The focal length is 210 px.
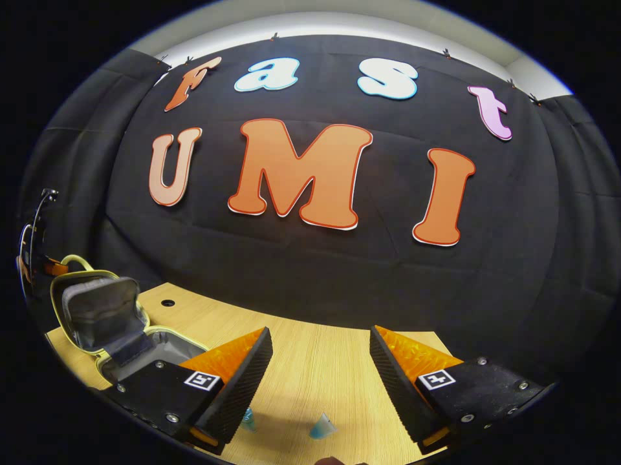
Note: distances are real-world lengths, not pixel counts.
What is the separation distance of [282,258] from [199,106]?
665mm

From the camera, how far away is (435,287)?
1.627 feet

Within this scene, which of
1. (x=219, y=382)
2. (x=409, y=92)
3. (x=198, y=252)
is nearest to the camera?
(x=219, y=382)

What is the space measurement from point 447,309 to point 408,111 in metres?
0.675

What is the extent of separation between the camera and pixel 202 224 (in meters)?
0.566

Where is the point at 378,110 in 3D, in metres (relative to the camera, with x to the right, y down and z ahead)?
(0.175, -0.370, 0.435)

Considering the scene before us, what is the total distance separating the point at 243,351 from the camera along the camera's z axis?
101 millimetres

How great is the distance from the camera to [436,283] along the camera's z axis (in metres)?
0.491

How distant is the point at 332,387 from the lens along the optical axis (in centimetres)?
34.3

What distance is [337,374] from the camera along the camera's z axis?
388 millimetres

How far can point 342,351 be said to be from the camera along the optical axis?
0.481 meters

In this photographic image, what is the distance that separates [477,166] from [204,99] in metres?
0.905

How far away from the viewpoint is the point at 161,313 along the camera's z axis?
49.0cm

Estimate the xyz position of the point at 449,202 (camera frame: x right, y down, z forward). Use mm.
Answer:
(355, -91, 439)

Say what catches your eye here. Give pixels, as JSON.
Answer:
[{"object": "pale yellow suitcase", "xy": [96, 310]}]

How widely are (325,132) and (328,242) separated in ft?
1.053

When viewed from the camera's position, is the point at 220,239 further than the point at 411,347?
Yes

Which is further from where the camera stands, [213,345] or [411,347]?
[213,345]
